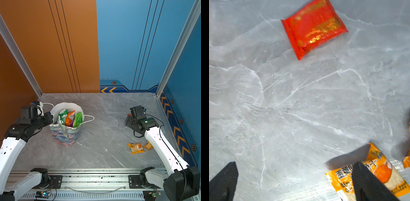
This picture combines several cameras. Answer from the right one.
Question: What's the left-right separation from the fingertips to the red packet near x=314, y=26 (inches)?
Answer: About 1.3 inches to the right, I think.

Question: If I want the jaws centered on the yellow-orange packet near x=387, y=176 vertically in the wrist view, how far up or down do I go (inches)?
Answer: It's 4.2 inches down.

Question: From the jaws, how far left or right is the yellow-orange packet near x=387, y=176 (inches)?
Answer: Around 5.3 inches to the right.

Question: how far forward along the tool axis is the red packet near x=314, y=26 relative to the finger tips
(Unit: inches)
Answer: 8.1 inches or so.

